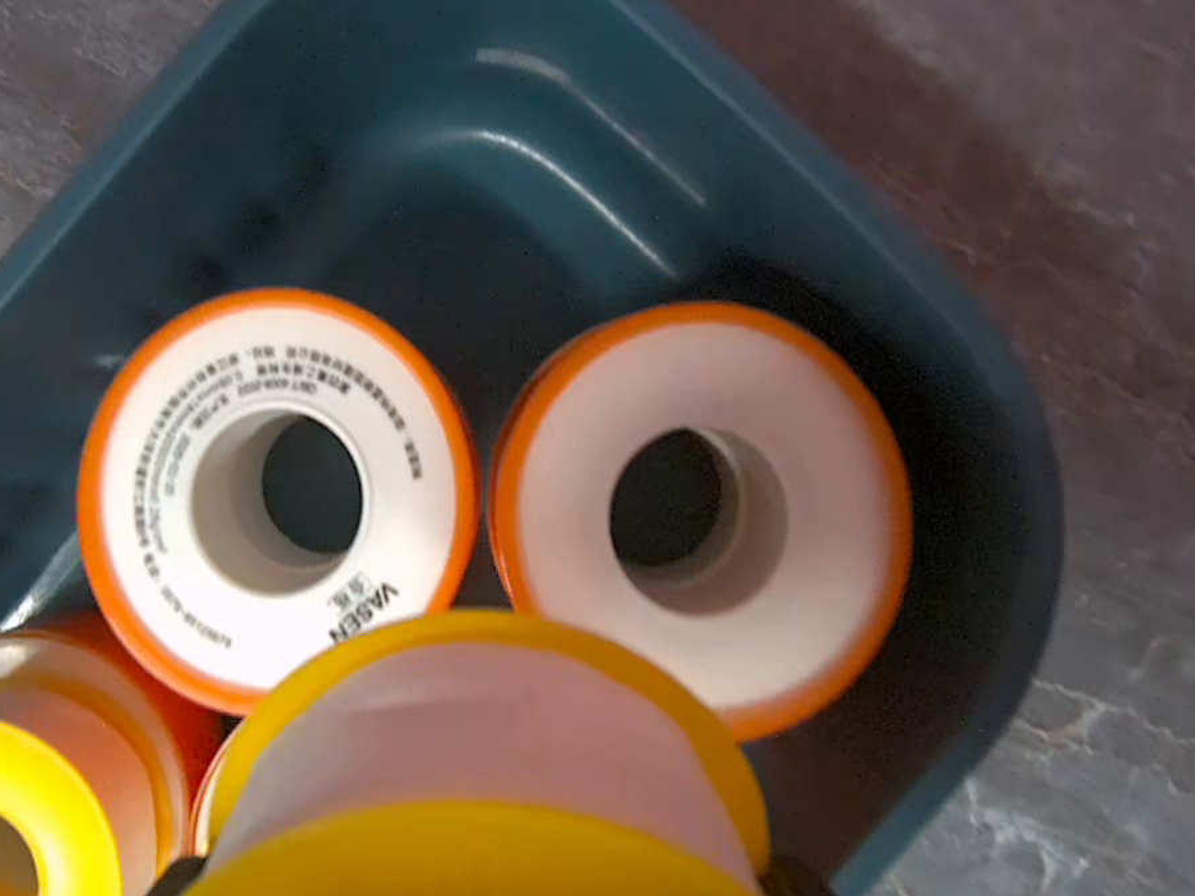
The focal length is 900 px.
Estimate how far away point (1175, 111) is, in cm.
20.1
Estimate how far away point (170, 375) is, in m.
0.159
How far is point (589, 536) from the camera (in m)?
0.155
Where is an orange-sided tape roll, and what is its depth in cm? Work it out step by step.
Location: (769, 613)
Edges: (526, 391), (898, 607)
Apparent span = √((898 − 526)² + (607 − 391)²) = 430 px
Real span ≈ 7.0 cm
Distance from the camera = focal length × real span ÷ apparent span = 900 × 7.0 ÷ 430 = 14.7 cm
